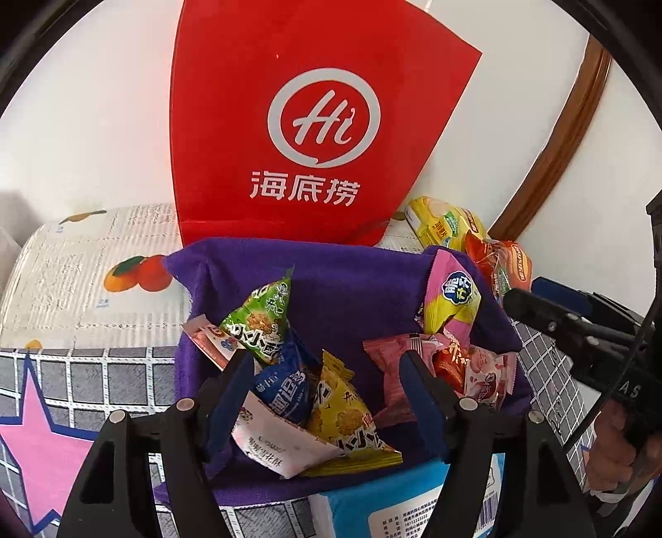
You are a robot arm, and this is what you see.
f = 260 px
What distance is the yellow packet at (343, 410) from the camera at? 13.6cm.
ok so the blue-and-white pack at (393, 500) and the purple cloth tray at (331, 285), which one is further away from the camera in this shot The purple cloth tray.
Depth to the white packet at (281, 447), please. 12.5cm.
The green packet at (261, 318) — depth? 16.8cm.
